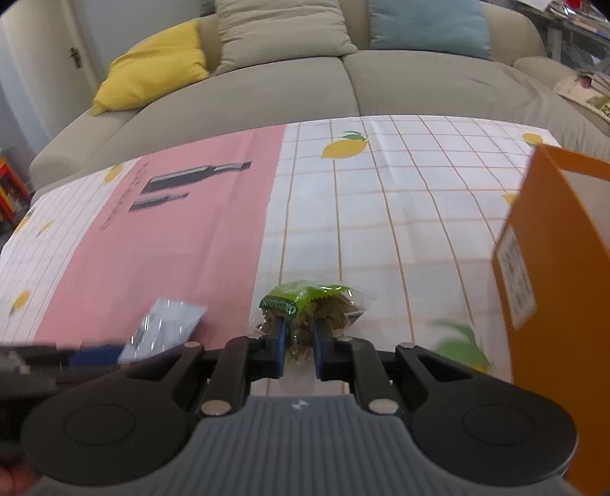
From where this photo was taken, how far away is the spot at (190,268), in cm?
26.1

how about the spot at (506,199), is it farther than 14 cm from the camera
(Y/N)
Y

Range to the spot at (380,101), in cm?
47.4

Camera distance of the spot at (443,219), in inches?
9.8

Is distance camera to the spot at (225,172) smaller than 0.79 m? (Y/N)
Y

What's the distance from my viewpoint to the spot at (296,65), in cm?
66.1

